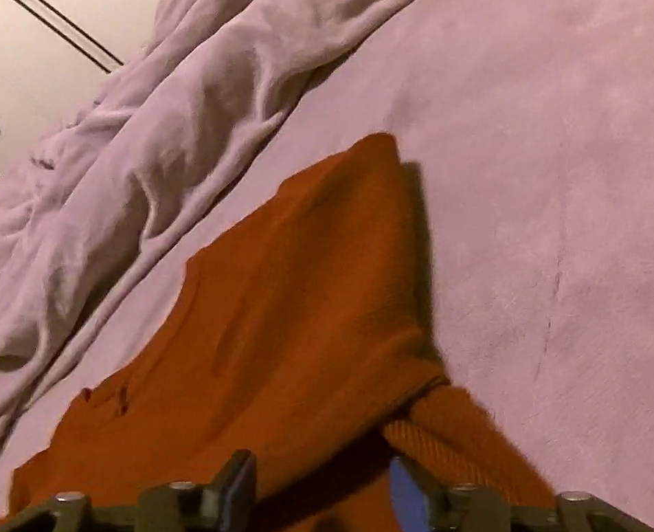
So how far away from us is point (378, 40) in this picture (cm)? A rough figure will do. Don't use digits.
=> Forty-three centimetres
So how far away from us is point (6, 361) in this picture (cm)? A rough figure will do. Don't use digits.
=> Sixty-one centimetres
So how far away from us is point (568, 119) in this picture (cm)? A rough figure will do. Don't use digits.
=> Twenty-one centimetres
